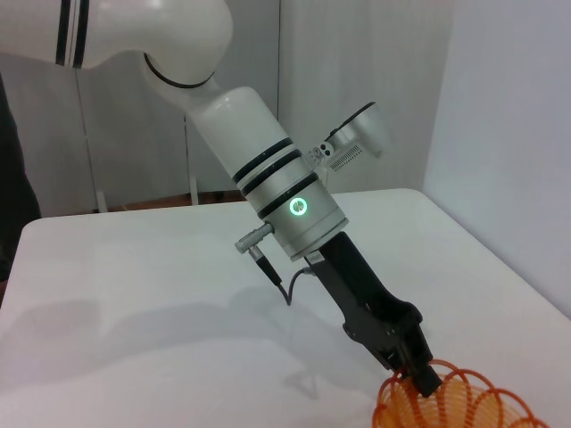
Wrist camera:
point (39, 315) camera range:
57.5 centimeters
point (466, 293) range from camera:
66.8 centimeters
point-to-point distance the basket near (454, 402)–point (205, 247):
38.1 centimeters
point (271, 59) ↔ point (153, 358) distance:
170.1 centimeters
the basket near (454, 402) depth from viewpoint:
45.1 centimeters
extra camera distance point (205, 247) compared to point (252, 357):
17.4 centimeters
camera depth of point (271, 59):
206.5 centimeters
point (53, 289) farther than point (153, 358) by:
8.4 centimeters
